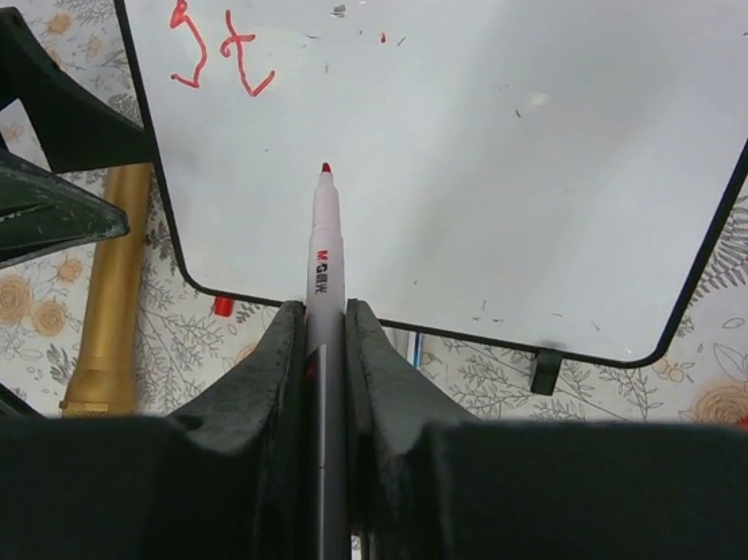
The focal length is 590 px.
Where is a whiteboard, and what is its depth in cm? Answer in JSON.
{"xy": [523, 105], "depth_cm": 26.2}
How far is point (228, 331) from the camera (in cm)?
41.3
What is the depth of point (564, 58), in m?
0.245
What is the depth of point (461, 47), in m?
0.255
